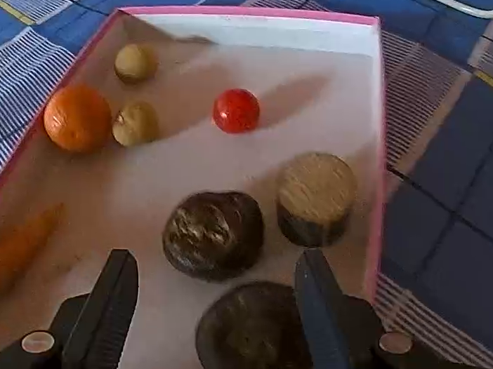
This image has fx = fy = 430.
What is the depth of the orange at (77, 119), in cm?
24.0
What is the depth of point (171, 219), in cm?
18.9
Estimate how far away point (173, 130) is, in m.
0.251
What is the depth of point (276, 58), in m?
0.279
